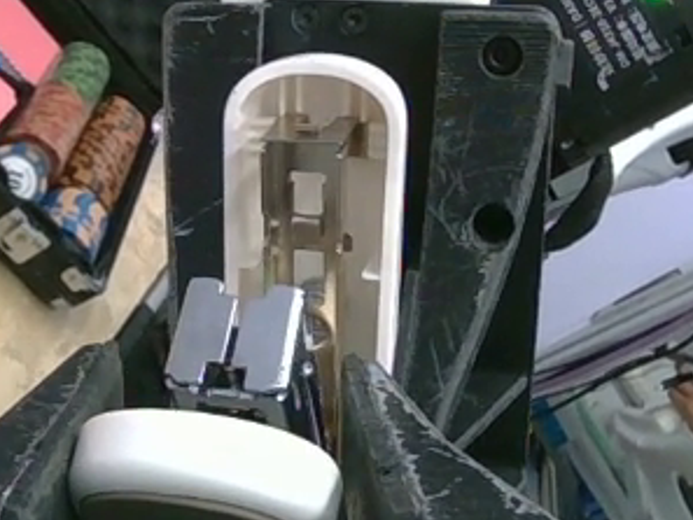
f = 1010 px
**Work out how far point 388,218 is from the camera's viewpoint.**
That's 165 millimetres.

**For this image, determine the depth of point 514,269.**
197 millimetres from the camera.

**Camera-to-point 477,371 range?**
Estimated at 202 millimetres.

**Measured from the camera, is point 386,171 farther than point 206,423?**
yes

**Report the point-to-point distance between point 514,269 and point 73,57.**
Just about 523 millimetres.

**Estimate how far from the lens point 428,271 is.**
Around 182 millimetres.

